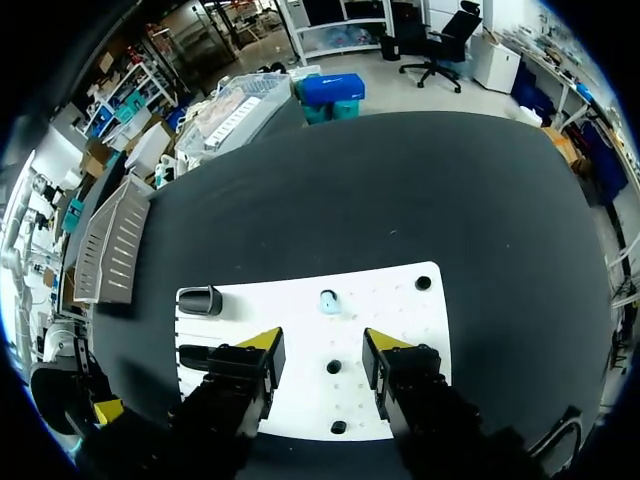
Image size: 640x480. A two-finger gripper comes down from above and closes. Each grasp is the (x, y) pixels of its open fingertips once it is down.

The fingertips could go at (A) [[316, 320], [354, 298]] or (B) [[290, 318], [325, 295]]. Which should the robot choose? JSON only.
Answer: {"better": "A", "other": "finger_hits_object"}

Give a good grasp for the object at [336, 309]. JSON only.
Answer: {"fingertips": [[315, 313], [353, 298]]}

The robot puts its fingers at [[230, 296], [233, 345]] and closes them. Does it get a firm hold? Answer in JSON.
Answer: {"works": false, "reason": "finger_hits_object"}

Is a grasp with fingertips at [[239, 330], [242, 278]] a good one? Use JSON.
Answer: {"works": false, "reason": "slips"}

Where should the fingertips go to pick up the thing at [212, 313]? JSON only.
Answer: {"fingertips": [[206, 326], [209, 280]]}

